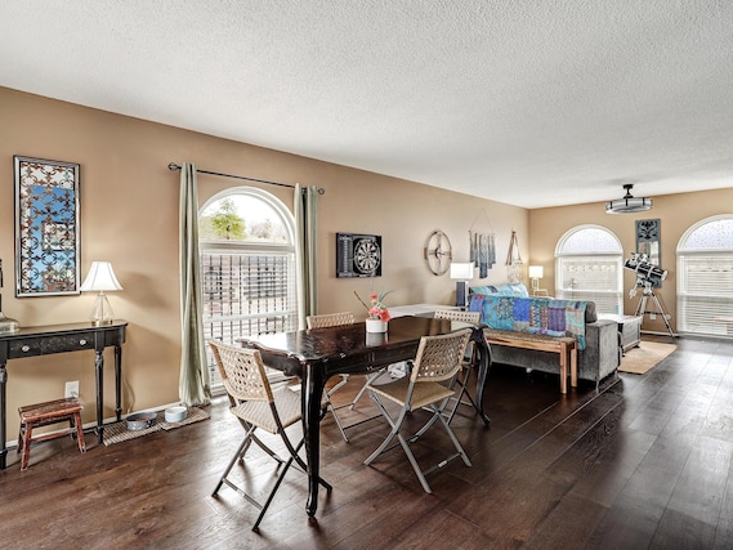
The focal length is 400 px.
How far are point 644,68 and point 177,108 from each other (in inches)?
144

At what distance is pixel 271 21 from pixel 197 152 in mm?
2136

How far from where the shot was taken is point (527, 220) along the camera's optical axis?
9.55 m

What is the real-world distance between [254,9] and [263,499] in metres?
2.76

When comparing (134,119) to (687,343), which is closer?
(134,119)

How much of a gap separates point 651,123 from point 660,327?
17.9ft

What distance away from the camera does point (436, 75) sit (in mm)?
2898

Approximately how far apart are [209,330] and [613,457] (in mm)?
3775

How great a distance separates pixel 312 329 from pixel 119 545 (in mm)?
1828

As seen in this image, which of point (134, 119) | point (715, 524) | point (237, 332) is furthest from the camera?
point (237, 332)

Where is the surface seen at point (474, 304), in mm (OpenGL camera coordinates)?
(1463, -400, -5379)

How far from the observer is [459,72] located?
2856 millimetres

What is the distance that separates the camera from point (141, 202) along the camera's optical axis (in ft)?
12.0

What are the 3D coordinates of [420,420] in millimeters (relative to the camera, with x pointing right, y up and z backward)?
(471, -1266, -3465)

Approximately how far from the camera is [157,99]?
3.28 meters

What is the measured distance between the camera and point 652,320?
7757mm

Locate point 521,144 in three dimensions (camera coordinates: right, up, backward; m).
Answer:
(1.76, 1.48, -4.53)

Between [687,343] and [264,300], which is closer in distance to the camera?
[264,300]

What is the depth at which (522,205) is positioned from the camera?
9.01 metres

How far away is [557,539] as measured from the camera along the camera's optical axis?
1.96 m

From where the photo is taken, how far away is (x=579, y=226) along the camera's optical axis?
8.75 meters

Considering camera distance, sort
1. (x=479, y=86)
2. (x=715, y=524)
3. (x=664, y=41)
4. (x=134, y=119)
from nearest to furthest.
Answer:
1. (x=715, y=524)
2. (x=664, y=41)
3. (x=479, y=86)
4. (x=134, y=119)
